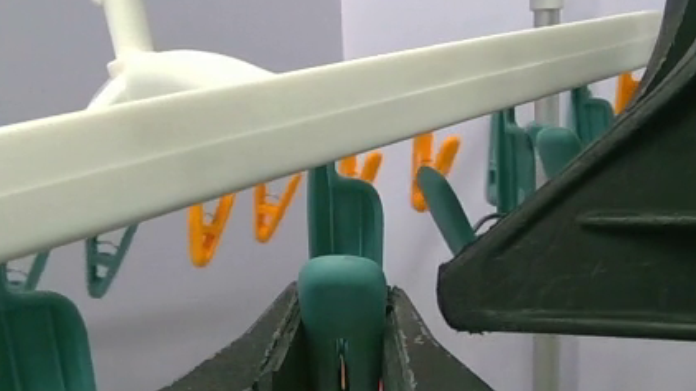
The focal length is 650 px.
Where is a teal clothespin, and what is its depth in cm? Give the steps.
Pixel: (342, 289)
Edges: (299, 298), (386, 298)
Apparent size = 386 − 299 = 87 px
True size ≈ 1.6 cm
Depth = focal length × true size / apparent size = 650 × 1.6 / 87 = 12.0 cm
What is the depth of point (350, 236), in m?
0.138
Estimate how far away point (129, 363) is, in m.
0.539
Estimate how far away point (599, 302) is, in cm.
12.7
